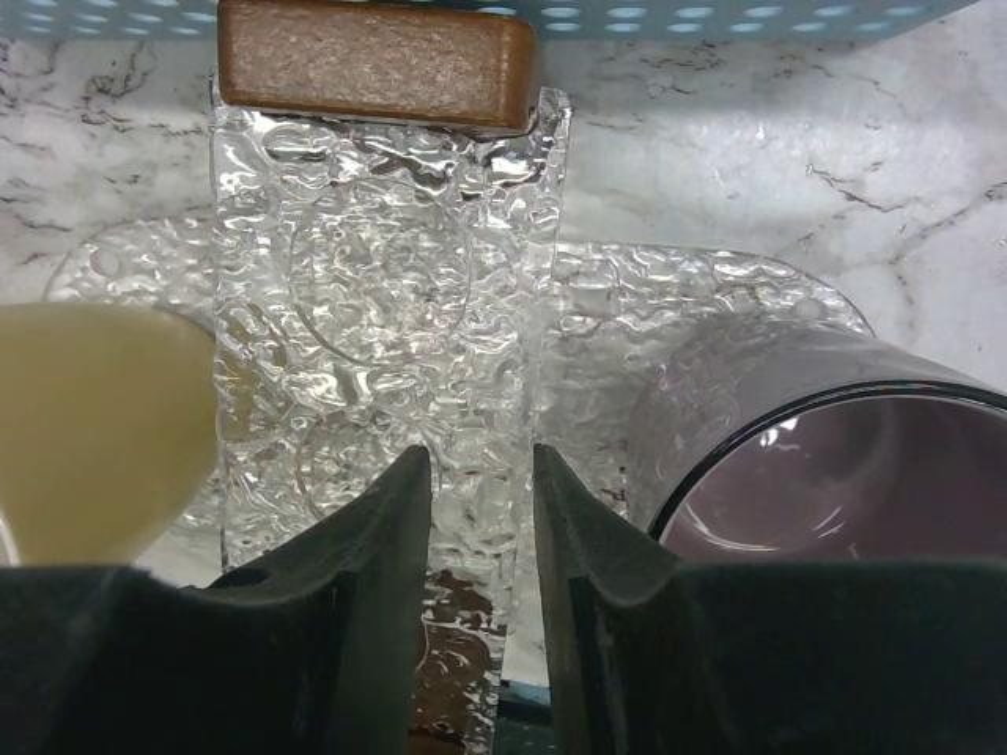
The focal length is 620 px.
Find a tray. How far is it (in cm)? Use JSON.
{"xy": [378, 315], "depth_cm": 13.4}
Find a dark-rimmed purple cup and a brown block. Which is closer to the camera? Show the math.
Dark-rimmed purple cup: at (834, 472), depth ≈ 19.2 cm
Brown block: at (375, 60), depth ≈ 11.1 cm
Compare the depths: 11.1 < 19.2
Closer to the camera: brown block
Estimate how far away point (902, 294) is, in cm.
18.3
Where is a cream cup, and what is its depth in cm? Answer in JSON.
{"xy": [95, 425], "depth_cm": 14.1}
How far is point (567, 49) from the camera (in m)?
0.176
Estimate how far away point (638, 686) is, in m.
0.044
